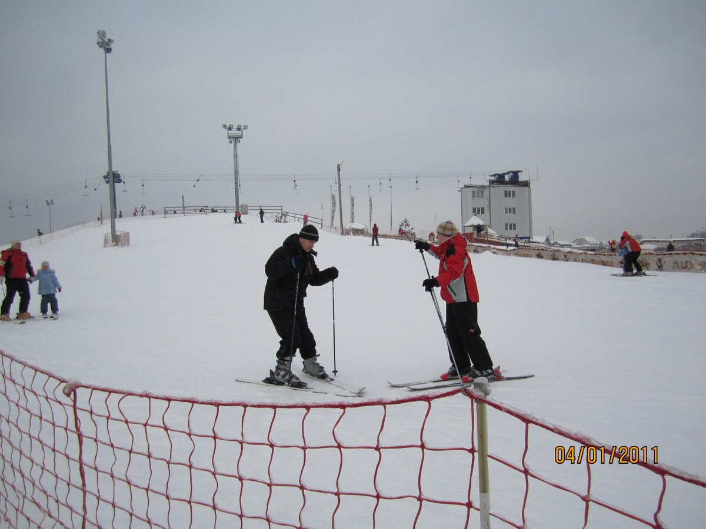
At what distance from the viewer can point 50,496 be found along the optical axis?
9.65 ft

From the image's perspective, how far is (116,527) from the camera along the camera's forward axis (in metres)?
2.59

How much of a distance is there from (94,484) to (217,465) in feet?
2.73

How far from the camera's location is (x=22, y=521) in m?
2.79

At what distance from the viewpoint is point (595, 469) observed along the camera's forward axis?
3010mm

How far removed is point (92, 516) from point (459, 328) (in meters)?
3.74

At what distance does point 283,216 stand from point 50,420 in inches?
1626

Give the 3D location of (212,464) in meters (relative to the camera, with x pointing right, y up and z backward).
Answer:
(-1.06, -1.50, -3.23)

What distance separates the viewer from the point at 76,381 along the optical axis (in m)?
2.74

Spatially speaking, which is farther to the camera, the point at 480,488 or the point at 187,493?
the point at 187,493

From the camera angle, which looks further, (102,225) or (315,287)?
(102,225)

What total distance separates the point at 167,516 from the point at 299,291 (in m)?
2.92

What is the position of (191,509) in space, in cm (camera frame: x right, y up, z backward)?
(-93, -141, -248)

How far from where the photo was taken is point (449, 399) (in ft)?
14.8

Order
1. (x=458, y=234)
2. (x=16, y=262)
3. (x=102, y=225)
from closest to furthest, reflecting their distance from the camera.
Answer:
(x=458, y=234) < (x=16, y=262) < (x=102, y=225)

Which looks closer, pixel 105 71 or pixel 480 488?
pixel 480 488

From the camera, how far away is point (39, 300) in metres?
13.1

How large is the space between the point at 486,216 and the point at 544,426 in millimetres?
66547

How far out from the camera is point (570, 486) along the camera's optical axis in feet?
9.12

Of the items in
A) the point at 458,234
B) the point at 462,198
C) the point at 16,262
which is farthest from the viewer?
the point at 462,198

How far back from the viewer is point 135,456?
11.2 feet

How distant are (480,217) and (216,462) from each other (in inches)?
2581

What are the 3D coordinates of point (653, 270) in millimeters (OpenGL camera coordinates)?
(11676, -240, -16703)
